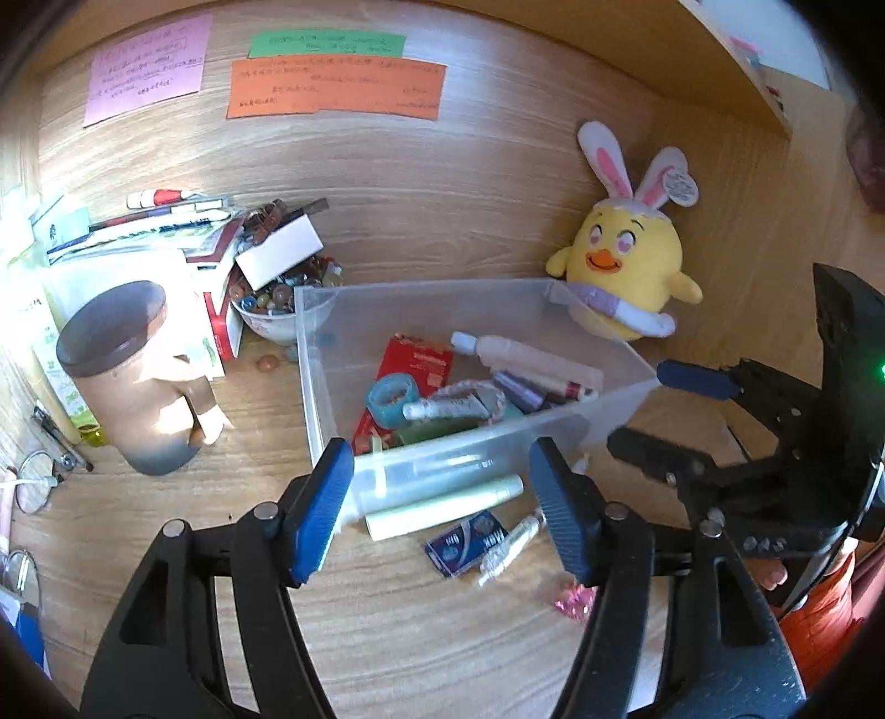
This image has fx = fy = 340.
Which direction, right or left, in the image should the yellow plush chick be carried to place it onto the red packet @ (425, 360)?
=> Left
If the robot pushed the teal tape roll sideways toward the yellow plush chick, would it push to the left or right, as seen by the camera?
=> Right
